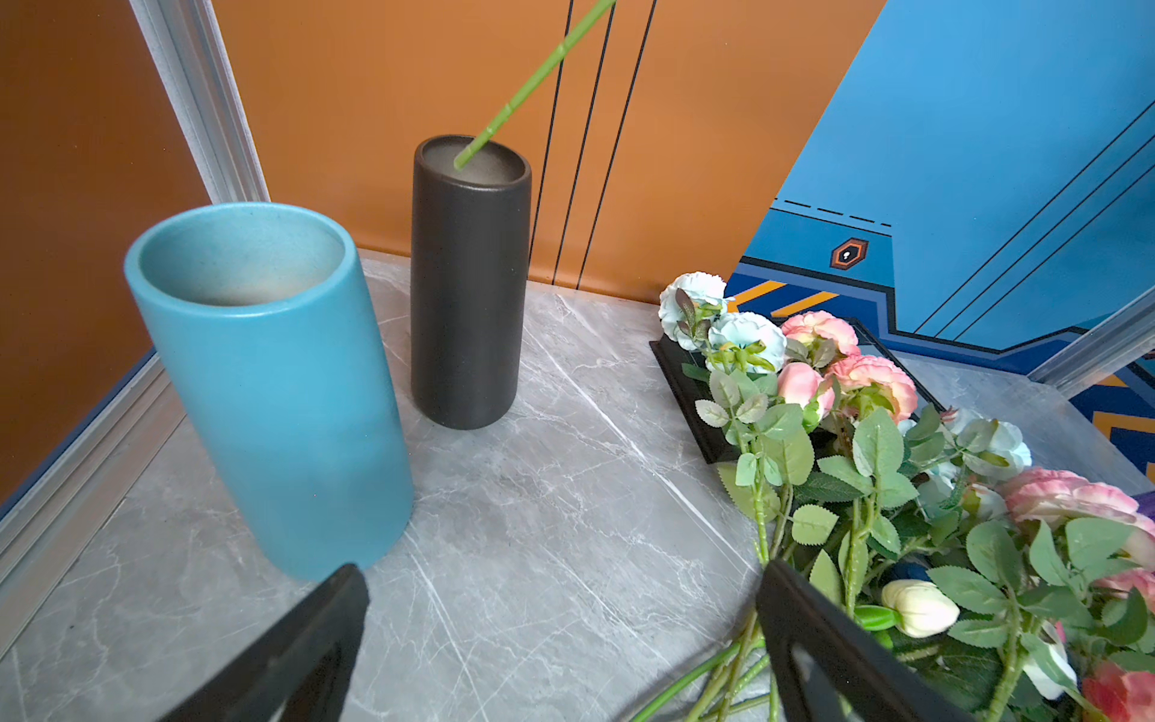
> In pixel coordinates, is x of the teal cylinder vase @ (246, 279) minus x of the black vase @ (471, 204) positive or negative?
negative
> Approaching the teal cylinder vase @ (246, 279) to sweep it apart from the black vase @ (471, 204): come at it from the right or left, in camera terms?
right
